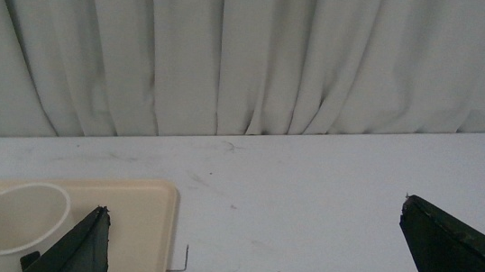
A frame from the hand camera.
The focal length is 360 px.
Report the distance the plate at pixel column 138, row 268 lies ahead of the fingertips along the gripper's heading. Measure in centimeters.

~18.4 cm

Would you say the end effector should go up or down, in its camera view, to point directly at the plate at pixel column 138, row 268?

down

Would the gripper have to move left or right to meet the plate at pixel column 138, row 268?

left

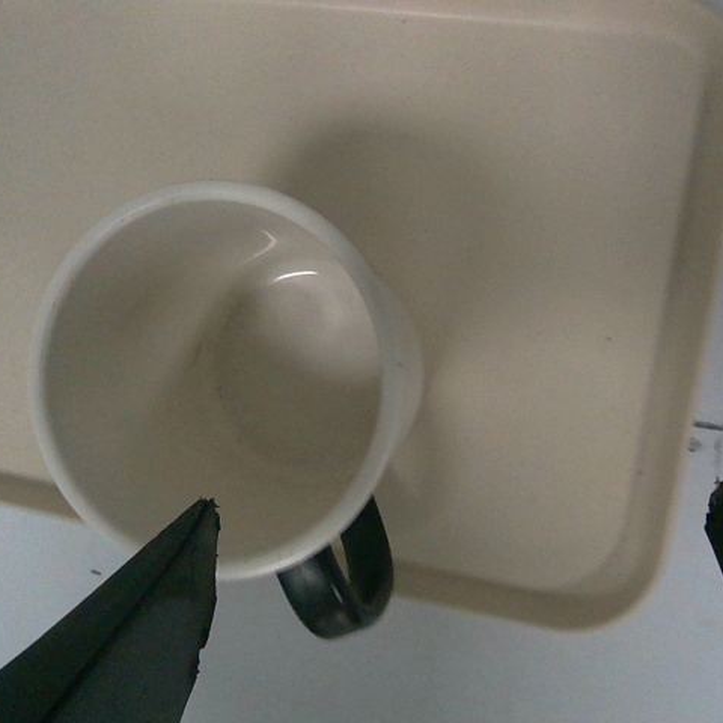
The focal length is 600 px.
Report the distance the empty mug at pixel column 231, row 378 lies ahead of the fingertips along the gripper's heading. Measure in centimeters.

~12.3 cm

Would you say the end effector should go up or down, in its camera view, to point directly at the handle at pixel column 341, row 583?

down

Would the gripper have to move left or right to meet the empty mug at pixel column 231, row 378?

left

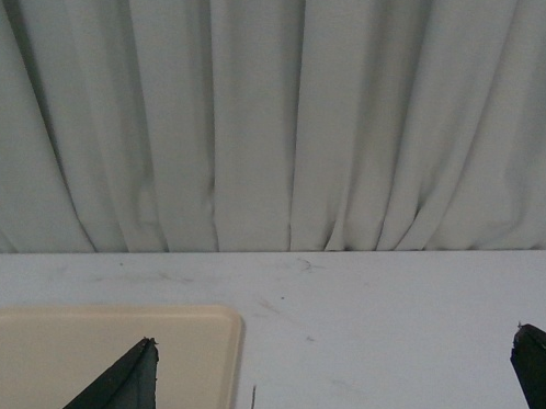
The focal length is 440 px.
Report the distance the plate at pixel column 42, row 359 lies ahead of the fingertips along the gripper's heading. Measure in centimeters.

~25.1 cm

Would you say the end effector should go up or down, in its camera view, to point directly at the plate at pixel column 42, row 359?

down

Would the gripper have to move left or right to meet the plate at pixel column 42, row 359?

left

